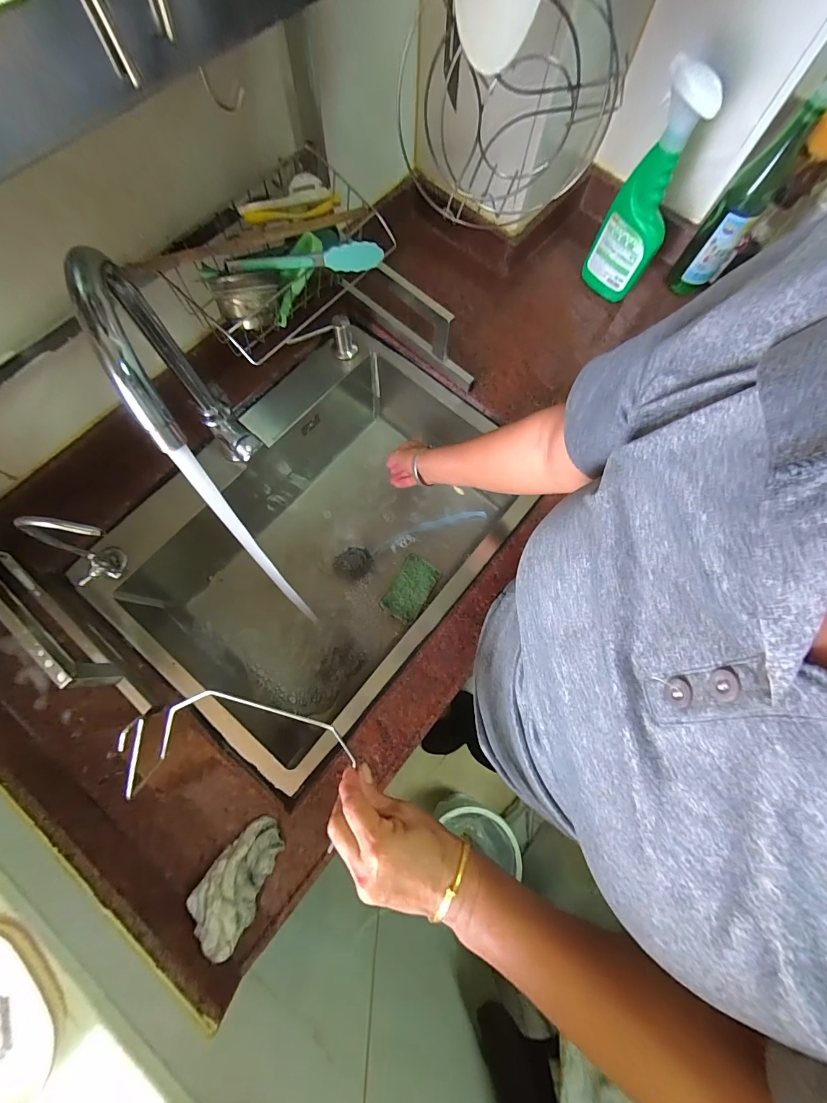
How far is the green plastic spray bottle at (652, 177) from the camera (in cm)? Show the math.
Edge pixels: (706, 64), (602, 298)
True span ≈ 38.3 cm
Span in the image = √((706 - 602)² + (298 - 64)²) = 256 px
Focal length ≈ 390 px
Depth = focal length · true span / span in the image = 390 · 38.3 / 256 = 58.3 cm
